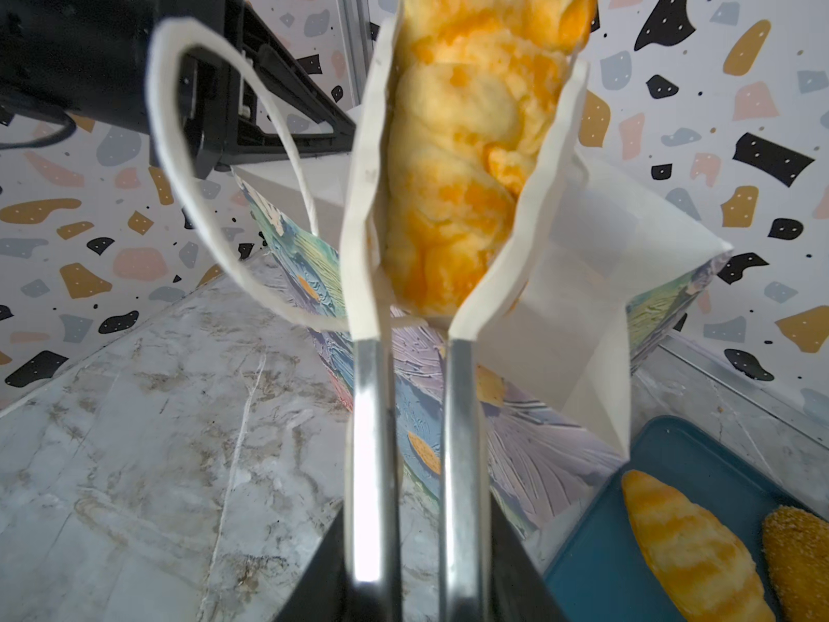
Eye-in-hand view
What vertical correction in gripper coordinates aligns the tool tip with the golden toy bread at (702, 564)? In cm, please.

down by 18.3

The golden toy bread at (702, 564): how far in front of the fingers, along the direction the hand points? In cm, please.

8.4

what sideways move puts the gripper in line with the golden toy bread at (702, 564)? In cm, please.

right by 20.9

